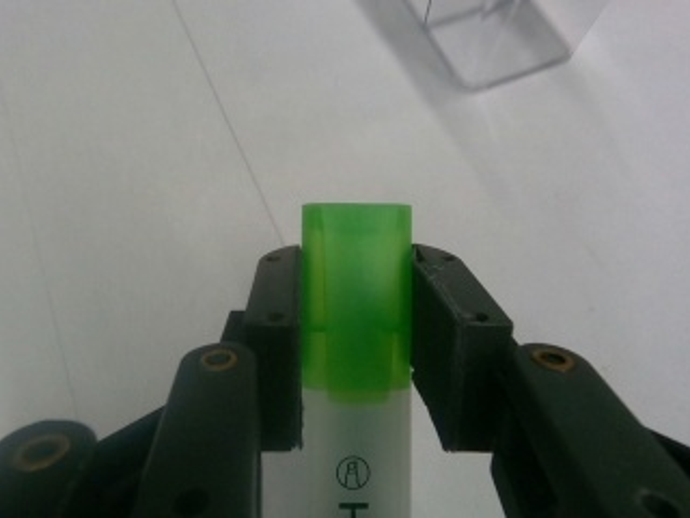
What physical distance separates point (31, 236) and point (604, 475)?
20.8 centimetres

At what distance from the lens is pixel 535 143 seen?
0.692ft

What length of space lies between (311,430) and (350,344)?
0.02m

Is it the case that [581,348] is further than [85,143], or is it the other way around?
[85,143]

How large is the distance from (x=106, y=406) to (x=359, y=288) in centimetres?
12.3

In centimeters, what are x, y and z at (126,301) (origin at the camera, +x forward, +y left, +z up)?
(17.7, 8.5, -1.6)

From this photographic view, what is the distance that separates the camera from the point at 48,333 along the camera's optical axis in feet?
0.56

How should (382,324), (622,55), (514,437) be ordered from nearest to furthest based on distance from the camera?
(514,437) < (382,324) < (622,55)

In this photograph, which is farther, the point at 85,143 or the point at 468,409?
the point at 85,143

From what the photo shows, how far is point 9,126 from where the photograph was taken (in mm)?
202

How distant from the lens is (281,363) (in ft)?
0.25

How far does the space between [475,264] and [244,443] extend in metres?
0.15

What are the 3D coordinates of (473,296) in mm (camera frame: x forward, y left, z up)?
(83, -22, -7)

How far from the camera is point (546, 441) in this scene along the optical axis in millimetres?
59

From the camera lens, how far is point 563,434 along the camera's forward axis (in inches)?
2.22

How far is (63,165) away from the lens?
197 mm

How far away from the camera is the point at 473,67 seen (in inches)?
8.80

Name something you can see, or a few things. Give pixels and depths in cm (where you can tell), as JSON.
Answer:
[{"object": "clear box", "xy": [494, 42]}, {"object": "green-capped highlighter", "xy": [354, 314], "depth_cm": 9.3}]
